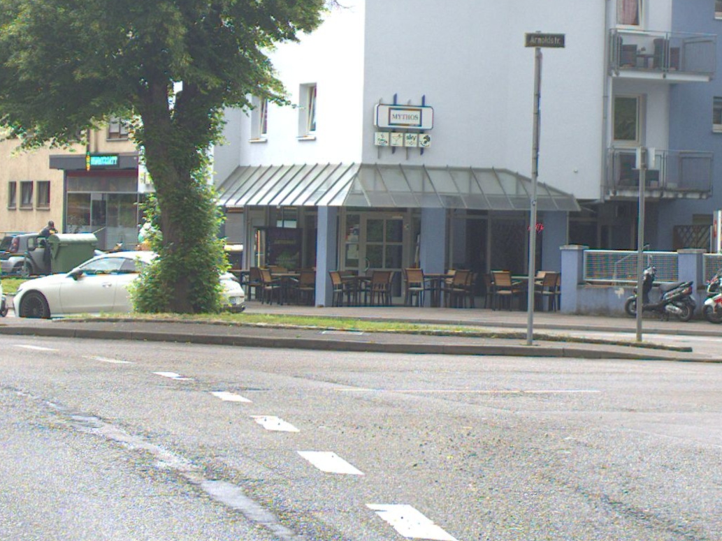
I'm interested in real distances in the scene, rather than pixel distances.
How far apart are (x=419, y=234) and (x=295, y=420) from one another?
4514cm

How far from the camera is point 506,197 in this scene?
56.5m

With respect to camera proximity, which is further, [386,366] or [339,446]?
[386,366]

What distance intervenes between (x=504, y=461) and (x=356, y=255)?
41509mm

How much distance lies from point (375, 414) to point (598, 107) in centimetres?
3850

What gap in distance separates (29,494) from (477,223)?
52.0 m

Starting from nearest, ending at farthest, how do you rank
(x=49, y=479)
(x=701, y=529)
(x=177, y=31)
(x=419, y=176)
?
(x=701, y=529) → (x=49, y=479) → (x=177, y=31) → (x=419, y=176)

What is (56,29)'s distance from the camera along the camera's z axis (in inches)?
1438

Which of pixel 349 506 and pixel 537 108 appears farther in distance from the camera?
pixel 537 108

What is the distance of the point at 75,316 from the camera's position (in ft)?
125

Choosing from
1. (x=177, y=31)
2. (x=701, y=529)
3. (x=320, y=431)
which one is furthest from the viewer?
(x=177, y=31)

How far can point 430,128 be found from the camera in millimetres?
56118

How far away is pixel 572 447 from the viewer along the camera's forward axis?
17.5 metres

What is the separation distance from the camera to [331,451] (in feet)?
53.8

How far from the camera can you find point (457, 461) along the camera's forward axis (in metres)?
16.0

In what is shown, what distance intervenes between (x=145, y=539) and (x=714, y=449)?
23.7ft

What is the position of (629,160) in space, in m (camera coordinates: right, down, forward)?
(6.47, -2.62, 57.77)

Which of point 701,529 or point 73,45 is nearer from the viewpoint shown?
point 701,529

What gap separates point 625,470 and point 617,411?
6081mm

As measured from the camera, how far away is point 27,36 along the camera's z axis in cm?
3721

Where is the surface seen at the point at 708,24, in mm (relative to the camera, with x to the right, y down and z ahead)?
(8700, -6127, 60102)

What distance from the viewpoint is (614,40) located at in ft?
189

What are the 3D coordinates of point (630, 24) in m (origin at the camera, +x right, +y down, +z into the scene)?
(6.50, -5.89, 57.69)
